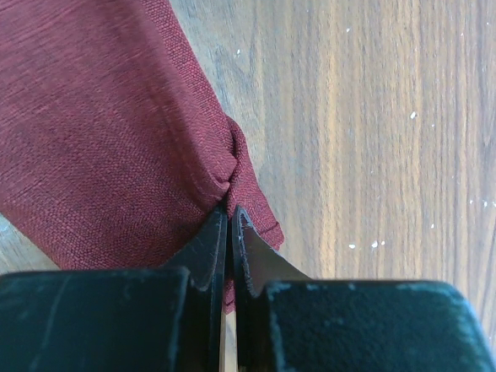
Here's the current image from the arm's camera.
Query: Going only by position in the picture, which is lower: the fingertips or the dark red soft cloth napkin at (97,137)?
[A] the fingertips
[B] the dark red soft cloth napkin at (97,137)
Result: A
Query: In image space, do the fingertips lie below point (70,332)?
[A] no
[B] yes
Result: A
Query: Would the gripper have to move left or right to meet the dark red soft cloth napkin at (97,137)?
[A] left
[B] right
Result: A
